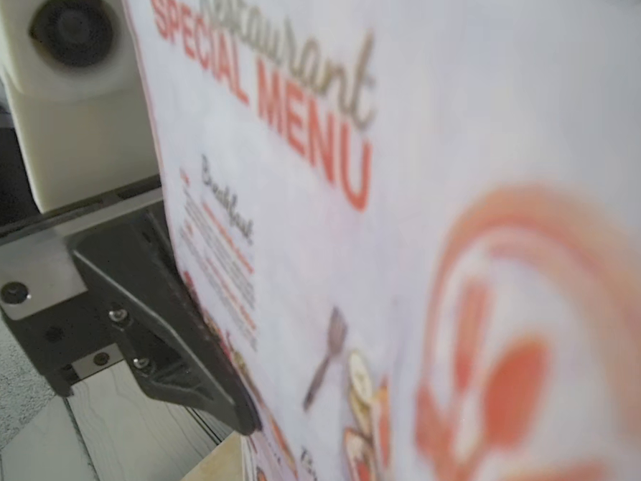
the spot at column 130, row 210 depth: 16.0 cm
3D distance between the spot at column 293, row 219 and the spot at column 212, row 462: 75.6 cm
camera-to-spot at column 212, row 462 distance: 73.2 cm
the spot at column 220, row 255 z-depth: 10.3 cm
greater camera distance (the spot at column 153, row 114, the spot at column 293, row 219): the spot at column 153, row 114
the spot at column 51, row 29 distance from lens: 12.6 cm
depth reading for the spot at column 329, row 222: 6.3 cm
